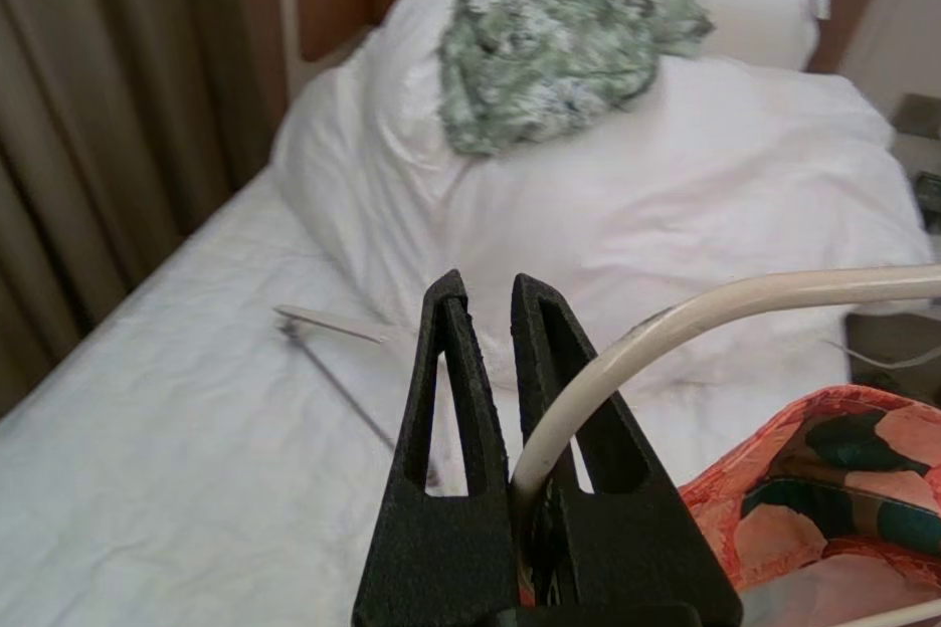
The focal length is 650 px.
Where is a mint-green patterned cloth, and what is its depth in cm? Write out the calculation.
Location: (549, 49)
Endpoints: (440, 48), (655, 76)
Span in the image = sqrt((655 - 440)^2 + (76 - 48)^2) = 217 px
Physical span: about 31.1 cm
Distance = focal length * physical span / span in the image = 650 * 31.1 / 217 = 93.2 cm
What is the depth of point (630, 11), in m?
0.985
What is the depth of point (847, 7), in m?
1.311
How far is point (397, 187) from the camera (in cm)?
101.0
